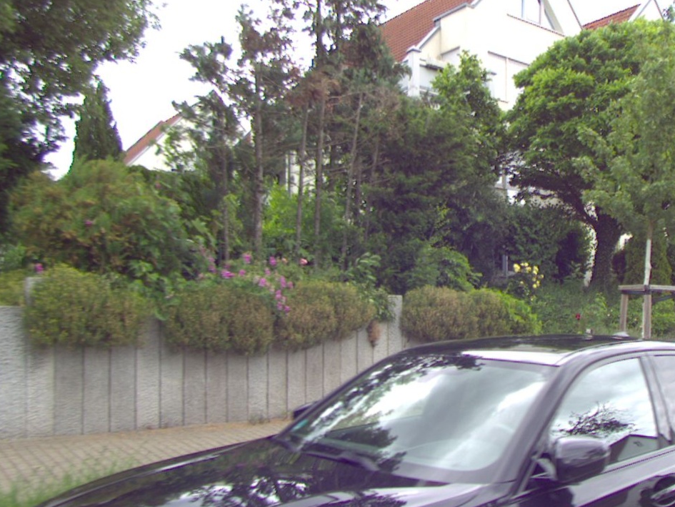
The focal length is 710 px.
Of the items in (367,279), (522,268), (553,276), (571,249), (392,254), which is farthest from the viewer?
(571,249)

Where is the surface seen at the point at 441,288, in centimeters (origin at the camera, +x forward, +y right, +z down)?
(1008, 151, 49)

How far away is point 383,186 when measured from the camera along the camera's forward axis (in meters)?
10.6

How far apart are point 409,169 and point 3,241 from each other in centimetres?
561

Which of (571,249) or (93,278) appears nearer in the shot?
(93,278)

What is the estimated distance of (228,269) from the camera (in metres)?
9.17

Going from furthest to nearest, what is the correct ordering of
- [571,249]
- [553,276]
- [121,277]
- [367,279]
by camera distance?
[571,249] → [553,276] → [367,279] → [121,277]

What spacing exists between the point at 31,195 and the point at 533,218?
1183 centimetres

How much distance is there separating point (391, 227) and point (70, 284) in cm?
514

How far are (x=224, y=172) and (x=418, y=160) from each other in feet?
9.81

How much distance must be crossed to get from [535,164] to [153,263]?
10.8 metres

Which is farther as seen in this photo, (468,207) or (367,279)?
(468,207)

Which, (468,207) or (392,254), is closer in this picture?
(392,254)

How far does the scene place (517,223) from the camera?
55.4 feet

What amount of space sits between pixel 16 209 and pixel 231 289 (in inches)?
96.1

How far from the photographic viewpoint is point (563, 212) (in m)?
17.4

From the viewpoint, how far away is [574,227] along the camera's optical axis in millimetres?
20929

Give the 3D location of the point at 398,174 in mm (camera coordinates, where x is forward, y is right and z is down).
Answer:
(10686, 935, -1123)

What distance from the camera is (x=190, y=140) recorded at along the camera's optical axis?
355 inches

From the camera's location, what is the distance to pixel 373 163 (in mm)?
10811

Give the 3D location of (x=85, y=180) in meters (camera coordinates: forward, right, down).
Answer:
(8.71, -2.88, -0.79)

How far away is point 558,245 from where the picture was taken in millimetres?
16991

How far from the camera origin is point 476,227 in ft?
53.9
